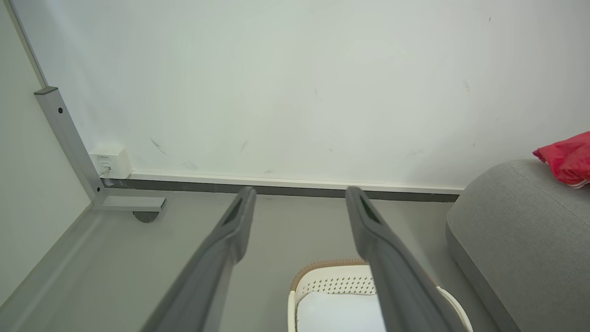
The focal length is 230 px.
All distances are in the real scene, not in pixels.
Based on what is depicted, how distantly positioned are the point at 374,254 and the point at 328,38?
60.3 centimetres

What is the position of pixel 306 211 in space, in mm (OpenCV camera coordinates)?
(40, 123, 786)

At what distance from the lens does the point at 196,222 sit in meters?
0.699

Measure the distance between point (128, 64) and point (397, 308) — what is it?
0.752 metres

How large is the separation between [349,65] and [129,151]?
71.5cm

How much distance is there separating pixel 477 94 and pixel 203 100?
0.796 m

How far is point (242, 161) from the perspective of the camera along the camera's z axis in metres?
0.749

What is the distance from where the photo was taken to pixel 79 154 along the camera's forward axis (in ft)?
1.751

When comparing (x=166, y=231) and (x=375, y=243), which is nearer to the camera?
(x=375, y=243)

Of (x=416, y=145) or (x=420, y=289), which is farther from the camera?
(x=416, y=145)

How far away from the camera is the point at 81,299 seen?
0.485 m

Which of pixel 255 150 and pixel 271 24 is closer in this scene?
pixel 271 24

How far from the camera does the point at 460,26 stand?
21.36 inches

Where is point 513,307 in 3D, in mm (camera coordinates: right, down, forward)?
(450, 271, 436)

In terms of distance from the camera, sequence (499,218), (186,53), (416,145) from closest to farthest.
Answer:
(499,218) < (186,53) < (416,145)

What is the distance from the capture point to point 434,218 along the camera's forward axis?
32.10 inches

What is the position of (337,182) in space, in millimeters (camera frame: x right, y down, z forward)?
(154, 24, 817)

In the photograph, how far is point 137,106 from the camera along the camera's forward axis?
62.6cm

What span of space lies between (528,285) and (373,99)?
0.543m

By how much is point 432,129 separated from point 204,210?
2.567ft

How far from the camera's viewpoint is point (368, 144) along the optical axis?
732 mm

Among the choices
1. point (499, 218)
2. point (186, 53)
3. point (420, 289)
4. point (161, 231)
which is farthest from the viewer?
point (161, 231)

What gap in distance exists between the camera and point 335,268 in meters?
0.462
